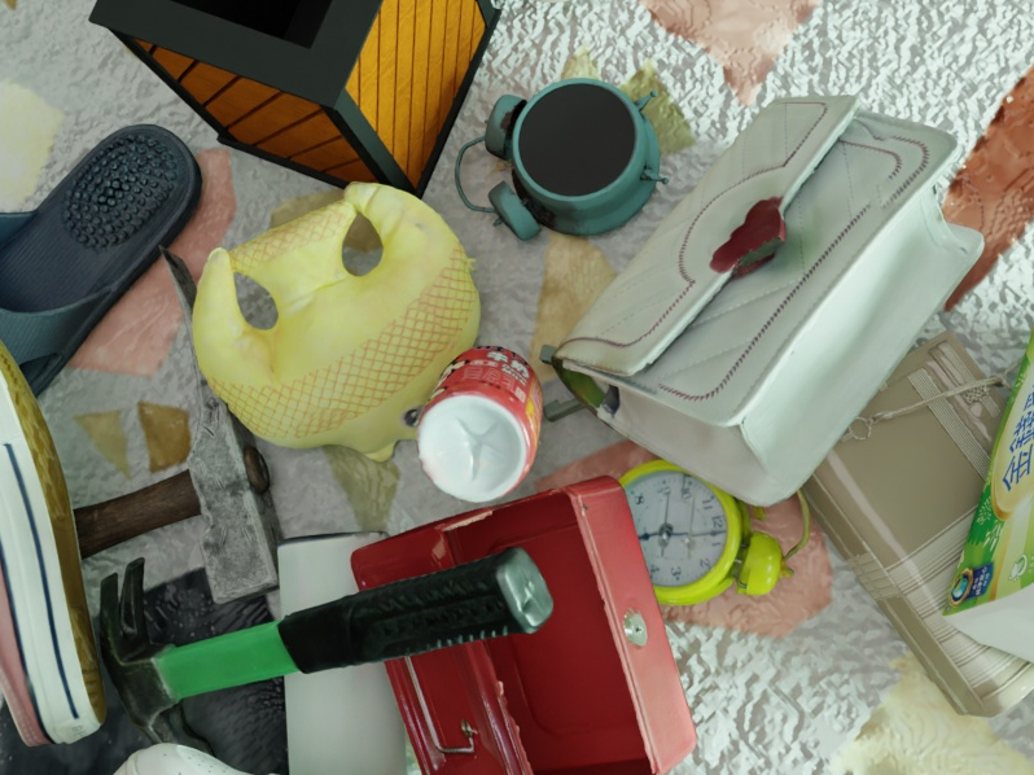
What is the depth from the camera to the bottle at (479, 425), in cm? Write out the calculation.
Opposite edges: (482, 346), (482, 504)
Actual size across the view ≈ 8.5 cm
Apparent size = 504 − 346 = 158 px
Focal length ≈ 1190 px
Distance from the camera = focal length × actual size / apparent size = 1190 × 8.5 / 158 = 64.0 cm
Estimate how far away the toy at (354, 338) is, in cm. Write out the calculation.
Opposite edges: (191, 320), (480, 320)
Actual size across the view ≈ 16.7 cm
Apparent size = 480 − 191 = 289 px
Distance from the camera = focal length × actual size / apparent size = 1190 × 16.7 / 289 = 68.8 cm
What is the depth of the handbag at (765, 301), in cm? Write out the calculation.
Opposite edges: (928, 126), (647, 450)
Actual size across the view ≈ 22.3 cm
Apparent size = √((928 − 647)² + (450 − 126)²) = 429 px
Distance from the camera = focal length × actual size / apparent size = 1190 × 22.3 / 429 = 61.9 cm
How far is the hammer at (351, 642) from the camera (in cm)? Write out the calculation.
Opposite edges: (97, 634), (548, 620)
Actual size across the view ≈ 22.4 cm
Apparent size = √((548 − 97)² + (634 − 620)²) = 451 px
Distance from the camera = focal length × actual size / apparent size = 1190 × 22.4 / 451 = 59.1 cm
